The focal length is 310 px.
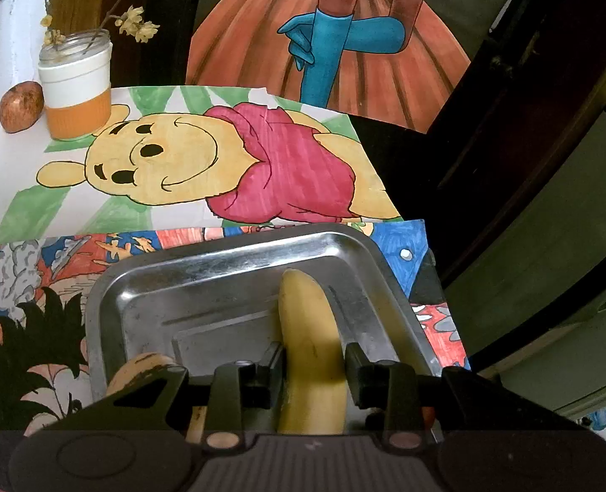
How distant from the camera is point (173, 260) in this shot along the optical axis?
0.607 ft

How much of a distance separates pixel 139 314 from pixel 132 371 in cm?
6.6

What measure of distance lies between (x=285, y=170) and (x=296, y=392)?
0.715 feet

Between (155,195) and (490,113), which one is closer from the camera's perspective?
(155,195)

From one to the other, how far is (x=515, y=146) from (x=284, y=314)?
0.730 metres

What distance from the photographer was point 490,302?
2.217 feet

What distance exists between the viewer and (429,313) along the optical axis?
0.225 meters

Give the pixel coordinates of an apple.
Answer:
(21,106)

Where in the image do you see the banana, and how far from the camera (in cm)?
[311,340], 15.1 cm

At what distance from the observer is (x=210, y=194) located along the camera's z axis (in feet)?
0.830

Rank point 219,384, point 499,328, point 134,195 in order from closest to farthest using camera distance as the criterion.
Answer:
point 219,384 < point 134,195 < point 499,328

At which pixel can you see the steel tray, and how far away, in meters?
(227, 268), 0.200 meters

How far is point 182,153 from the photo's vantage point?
0.908ft

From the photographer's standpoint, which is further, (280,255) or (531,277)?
(531,277)

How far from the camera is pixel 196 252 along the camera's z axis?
0.192 meters

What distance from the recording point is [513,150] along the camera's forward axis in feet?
1.974

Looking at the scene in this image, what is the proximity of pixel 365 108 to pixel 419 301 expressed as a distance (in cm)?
56.0

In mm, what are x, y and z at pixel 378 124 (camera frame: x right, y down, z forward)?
(178, -297, 699)

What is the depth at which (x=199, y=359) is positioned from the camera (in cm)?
16.1

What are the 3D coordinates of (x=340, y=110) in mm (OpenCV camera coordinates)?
(81, -305, 651)
